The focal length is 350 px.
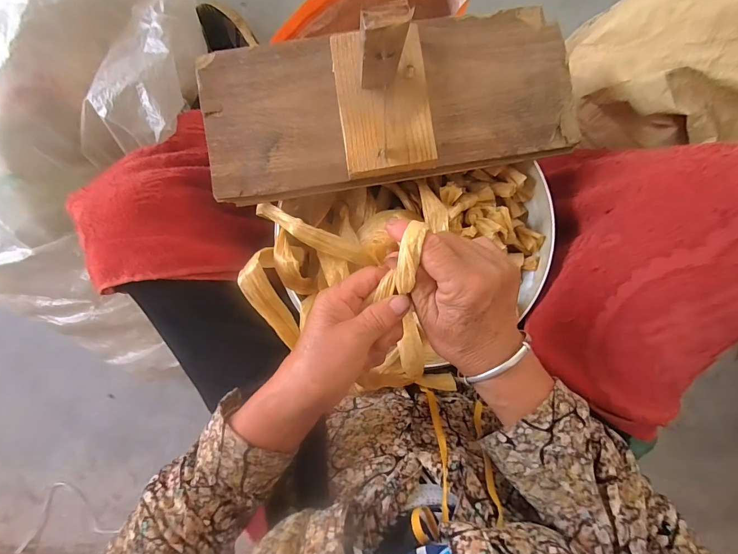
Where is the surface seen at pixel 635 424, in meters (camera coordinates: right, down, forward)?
(0.235, 0.130, 0.319)

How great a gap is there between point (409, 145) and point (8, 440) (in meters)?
0.896

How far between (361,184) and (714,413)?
84.7 cm

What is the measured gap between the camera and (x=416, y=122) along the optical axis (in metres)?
0.358

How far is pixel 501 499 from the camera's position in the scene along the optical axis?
0.923 feet

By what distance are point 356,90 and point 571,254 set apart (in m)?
0.287

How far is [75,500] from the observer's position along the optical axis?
0.686m

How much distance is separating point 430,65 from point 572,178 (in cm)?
21.8

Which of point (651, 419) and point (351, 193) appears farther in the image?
point (351, 193)

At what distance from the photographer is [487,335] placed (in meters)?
0.257

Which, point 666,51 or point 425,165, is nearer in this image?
point 425,165

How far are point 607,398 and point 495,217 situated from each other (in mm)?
200

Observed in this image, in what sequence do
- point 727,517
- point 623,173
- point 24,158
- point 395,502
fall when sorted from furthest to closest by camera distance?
point 727,517
point 24,158
point 623,173
point 395,502

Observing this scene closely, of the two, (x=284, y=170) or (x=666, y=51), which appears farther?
(x=666, y=51)

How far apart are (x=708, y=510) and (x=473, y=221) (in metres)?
0.856

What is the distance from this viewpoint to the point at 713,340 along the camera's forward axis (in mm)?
294

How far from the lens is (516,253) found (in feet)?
1.402

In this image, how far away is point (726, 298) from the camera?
0.928ft

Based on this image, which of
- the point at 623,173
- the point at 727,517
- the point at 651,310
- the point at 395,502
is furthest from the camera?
the point at 727,517

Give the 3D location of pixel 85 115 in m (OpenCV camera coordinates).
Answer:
(-0.353, -0.201, 0.431)

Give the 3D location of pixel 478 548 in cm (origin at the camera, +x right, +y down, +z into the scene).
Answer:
(6.2, 15.4, 20.3)

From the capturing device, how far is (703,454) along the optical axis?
0.732 m

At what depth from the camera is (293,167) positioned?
14.73 inches
